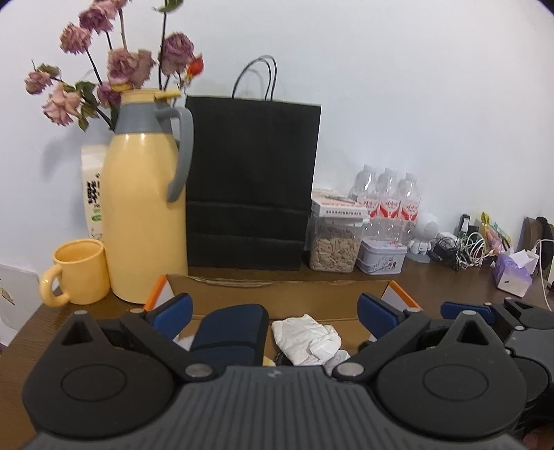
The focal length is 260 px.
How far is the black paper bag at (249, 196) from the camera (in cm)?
49.9
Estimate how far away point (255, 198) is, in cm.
48.0
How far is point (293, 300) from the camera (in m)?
0.350
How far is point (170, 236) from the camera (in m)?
0.351
